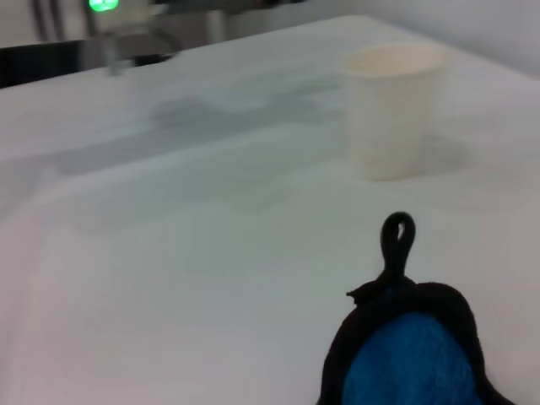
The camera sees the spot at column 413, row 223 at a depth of 322 millimetres.
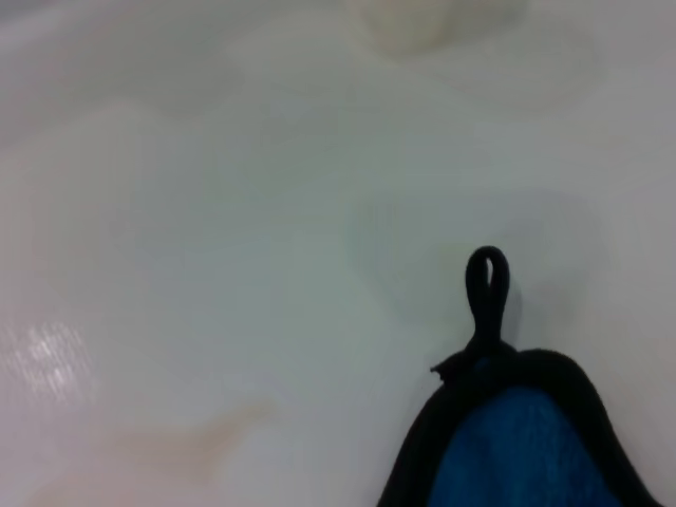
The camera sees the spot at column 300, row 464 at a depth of 217 millimetres.
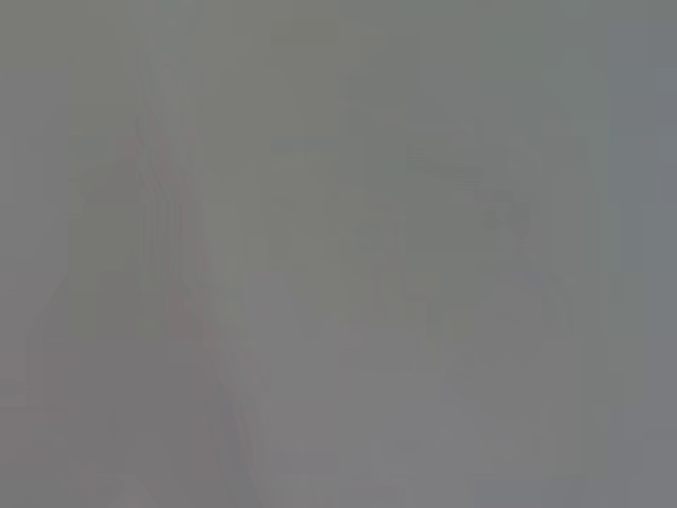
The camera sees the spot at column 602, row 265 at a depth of 186 millimetres.
